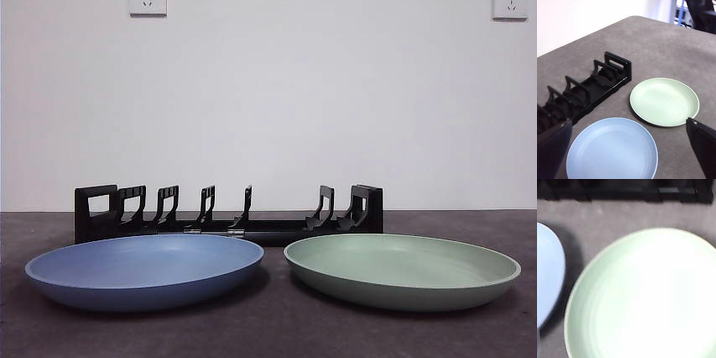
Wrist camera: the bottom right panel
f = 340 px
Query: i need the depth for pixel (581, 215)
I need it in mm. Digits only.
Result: 503
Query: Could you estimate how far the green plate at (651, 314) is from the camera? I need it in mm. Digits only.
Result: 388
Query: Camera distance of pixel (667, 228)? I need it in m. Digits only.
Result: 0.402
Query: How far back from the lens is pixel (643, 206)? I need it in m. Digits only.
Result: 0.461
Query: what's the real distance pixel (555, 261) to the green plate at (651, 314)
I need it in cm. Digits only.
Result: 16.7
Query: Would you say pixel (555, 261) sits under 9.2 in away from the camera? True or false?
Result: False.
